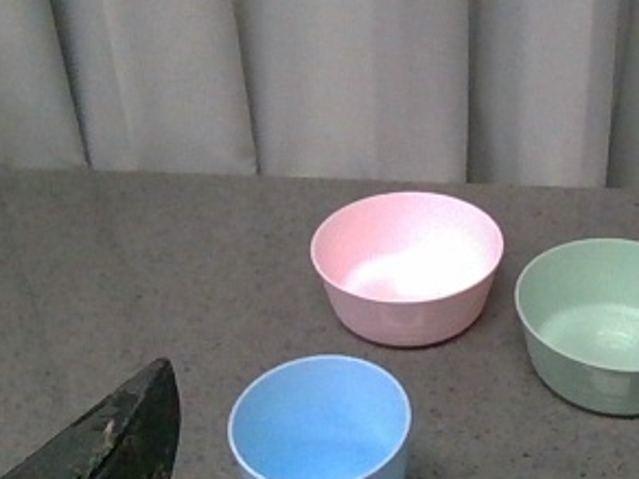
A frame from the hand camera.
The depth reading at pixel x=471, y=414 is 480 mm.
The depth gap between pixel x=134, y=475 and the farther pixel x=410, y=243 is 507 mm.
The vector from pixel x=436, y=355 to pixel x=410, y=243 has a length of 101 mm.
